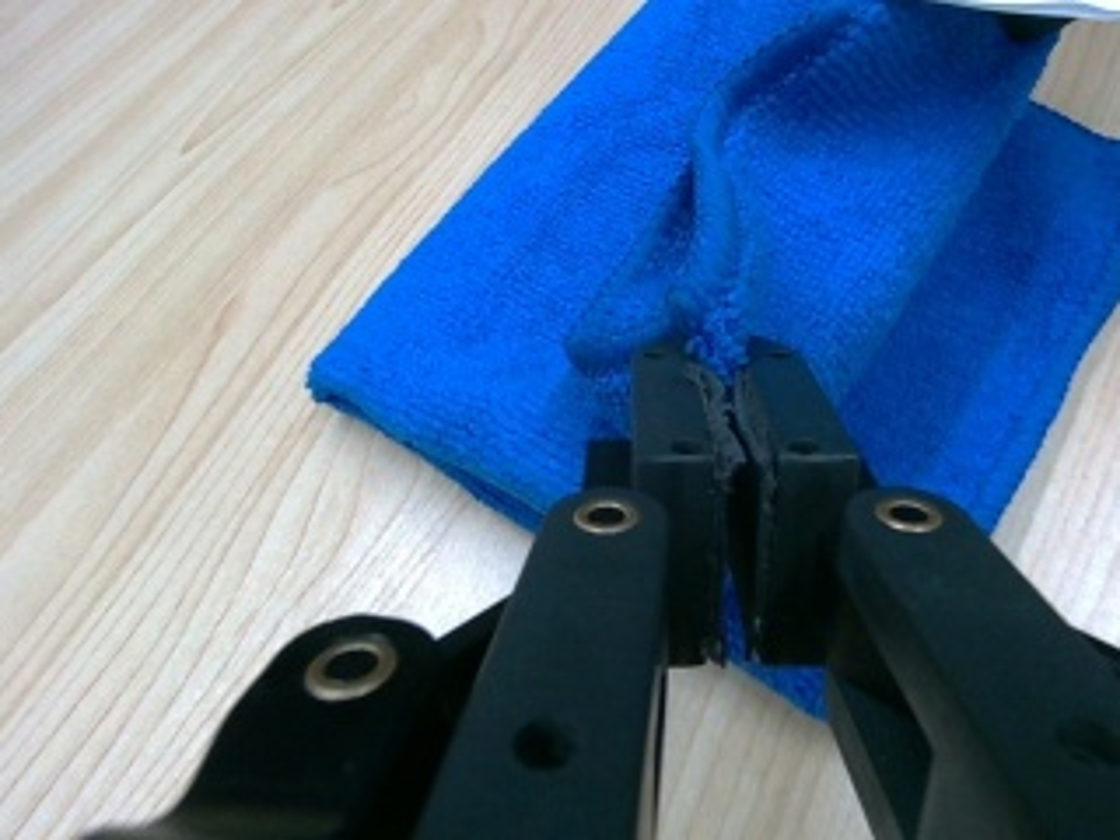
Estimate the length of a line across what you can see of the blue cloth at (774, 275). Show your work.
Actual size ≈ 14.2 cm
Opposite edges: (528, 128), (1042, 436)
Size in the image = √((1042 - 528)² + (436 - 128)²) = 599 px
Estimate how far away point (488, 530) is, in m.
0.16
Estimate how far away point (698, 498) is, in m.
0.08
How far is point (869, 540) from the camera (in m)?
0.07
